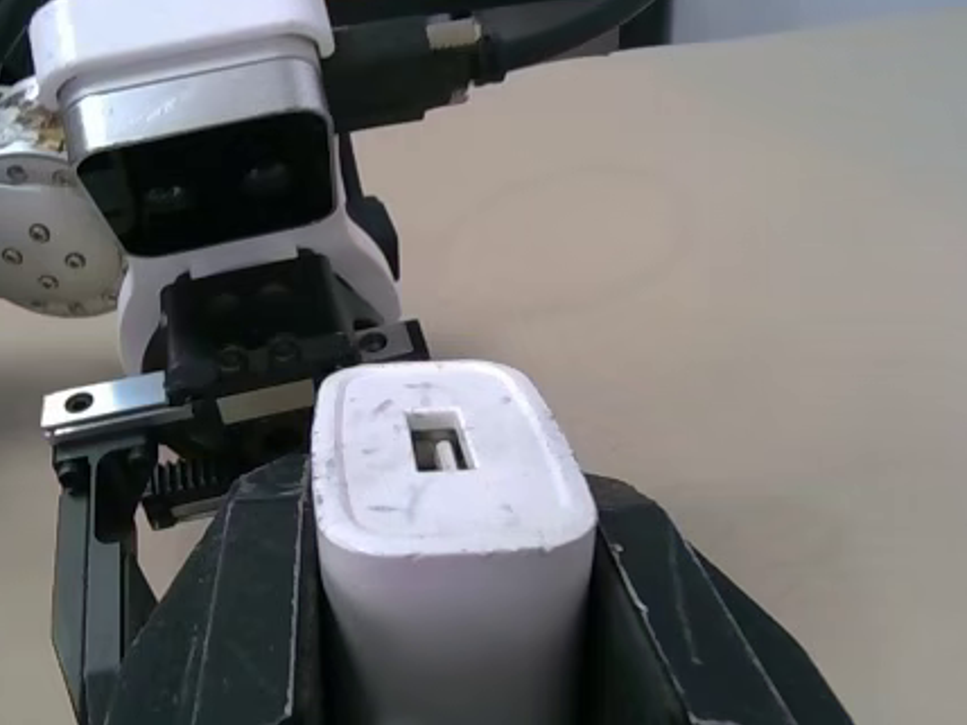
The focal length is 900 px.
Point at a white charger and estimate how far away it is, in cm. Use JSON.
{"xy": [452, 504], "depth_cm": 7.0}
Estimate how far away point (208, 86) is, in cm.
13.9
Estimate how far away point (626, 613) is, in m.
0.065
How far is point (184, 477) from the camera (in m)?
0.183
